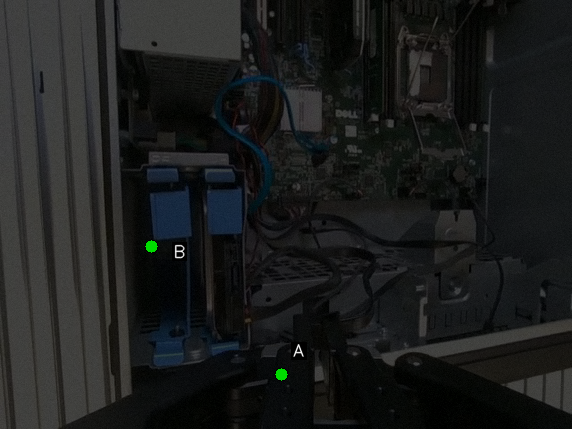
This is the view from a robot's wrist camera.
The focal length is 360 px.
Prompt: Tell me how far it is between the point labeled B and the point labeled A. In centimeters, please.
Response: Around 26.3 cm.

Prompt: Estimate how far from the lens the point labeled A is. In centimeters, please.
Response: Around 10.1 cm.

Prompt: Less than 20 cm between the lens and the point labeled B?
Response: No.

